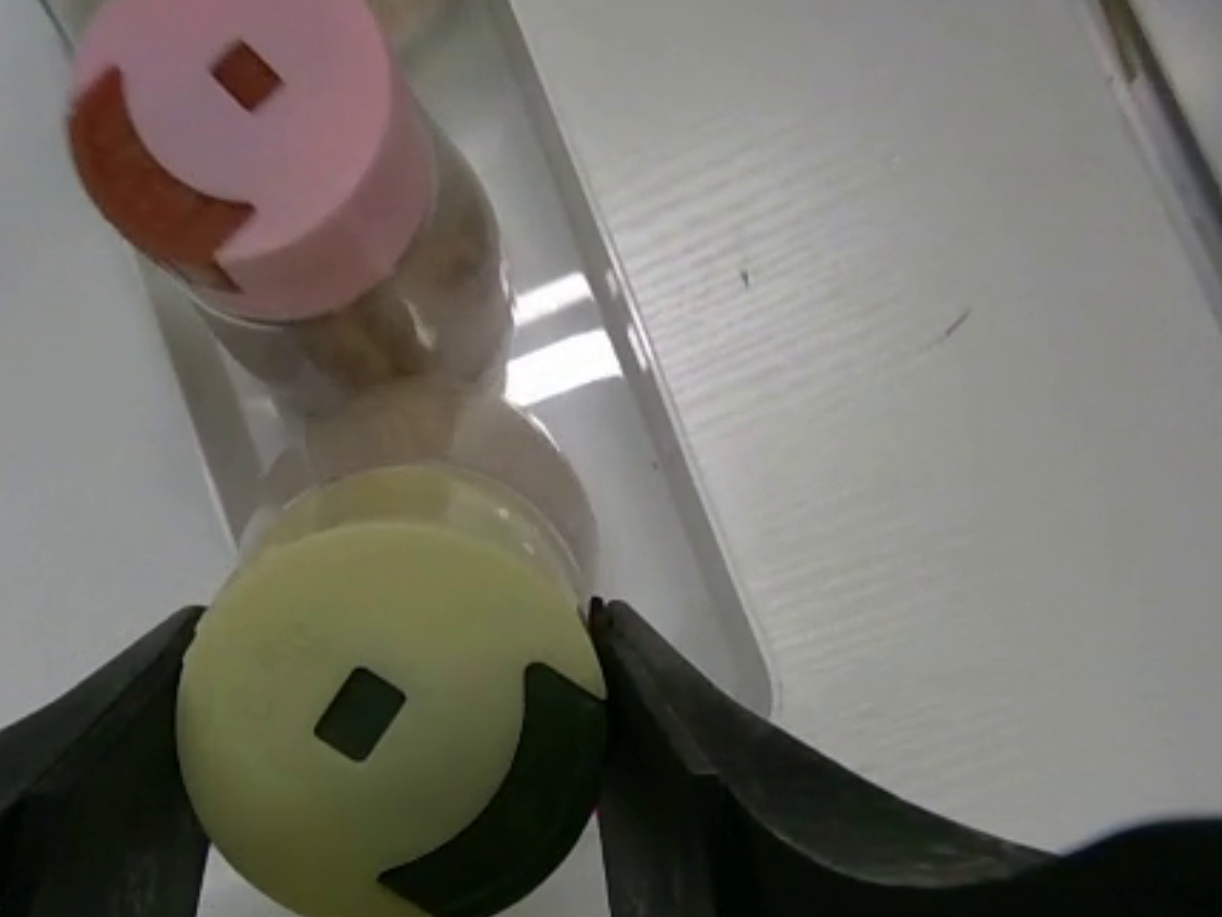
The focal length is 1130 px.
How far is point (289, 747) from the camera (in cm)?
11.6
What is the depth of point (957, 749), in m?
0.238
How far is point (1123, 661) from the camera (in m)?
0.236
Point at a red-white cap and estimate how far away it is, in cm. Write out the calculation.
Position in the image: (249, 132)
Endpoints: (100, 209), (393, 62)
Size in the image = sqrt((393 - 100)^2 + (209 - 62)^2) = 328 px
Actual size ≈ 4.4 cm
Depth = focal length * actual size / size in the image = 1130 * 4.4 / 328 = 15.2 cm
